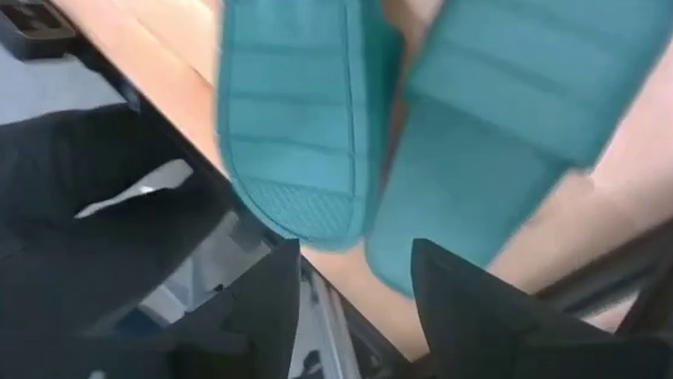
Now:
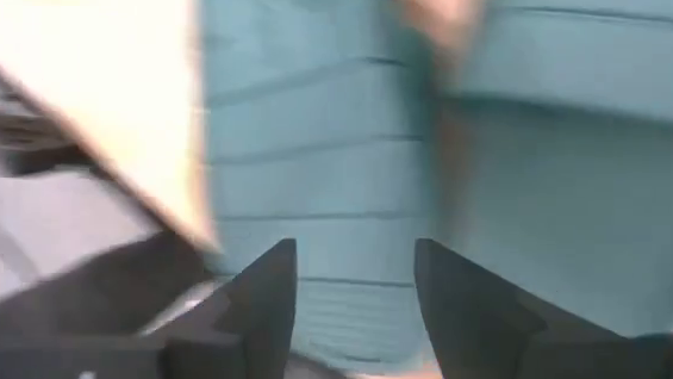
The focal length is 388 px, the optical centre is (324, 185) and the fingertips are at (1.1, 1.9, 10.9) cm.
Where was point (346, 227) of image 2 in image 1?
[322, 156]
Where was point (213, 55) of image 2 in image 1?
[235, 9]
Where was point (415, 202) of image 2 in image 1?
[371, 149]
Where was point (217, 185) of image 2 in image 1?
[223, 109]
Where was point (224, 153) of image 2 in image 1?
[234, 87]
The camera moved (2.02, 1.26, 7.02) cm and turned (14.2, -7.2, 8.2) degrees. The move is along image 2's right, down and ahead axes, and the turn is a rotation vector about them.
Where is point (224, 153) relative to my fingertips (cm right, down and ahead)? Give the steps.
In image 1: (234, 87)
Lens distortion: small
Without the rotation = (234, 87) rotated by (-14.2, 7.2, -8.2) degrees = (280, 196)
Disparity in x = 280 - 224 = 56 px
Pixels from centre = 280 - 324 = -44 px
Depth = (focal length · move right - pixels from centre · move ahead) / disparity = (388 · 2.02 - (-44) · 7.02) / 56 = (783.76 - (-308.88)) / 56 = 1092.64 / 56 = 19.5 cm
Right of the camera = (x - centre x) · depth / focal length = (224 - 324) · 19.5 / 388 = -5.0 cm
Down from the camera = (y - centre y) · depth / focal length = (153 - 185) · 19.5 / 388 = -1.6 cm
Offset = (right, down, depth) - fingertips = (-5.0, -1.6, 19.5) - (1.1, 1.9, 10.9) = (-6.1, -3.5, 8.6) cm
Between the fingers? no
